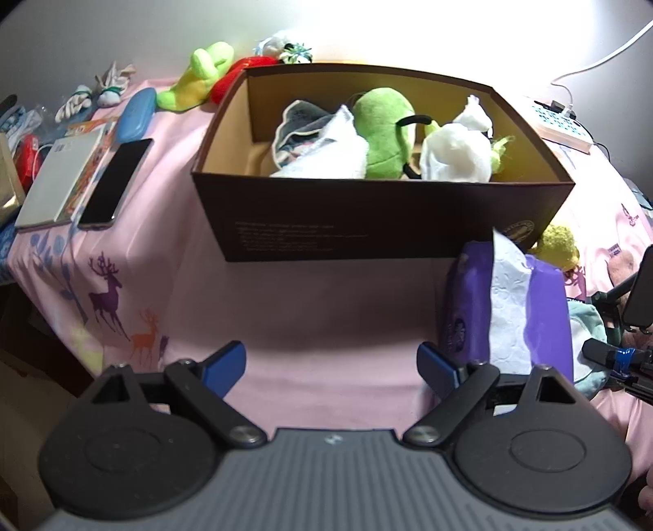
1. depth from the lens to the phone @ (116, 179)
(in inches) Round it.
Approx. 13 in
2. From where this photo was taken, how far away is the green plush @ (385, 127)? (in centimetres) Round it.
Approx. 29 cm
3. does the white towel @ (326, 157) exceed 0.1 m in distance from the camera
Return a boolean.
True
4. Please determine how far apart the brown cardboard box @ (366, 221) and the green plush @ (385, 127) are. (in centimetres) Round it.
Approx. 13 cm
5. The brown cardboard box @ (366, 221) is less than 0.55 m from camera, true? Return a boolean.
True
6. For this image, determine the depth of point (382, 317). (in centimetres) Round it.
Approx. 25 cm
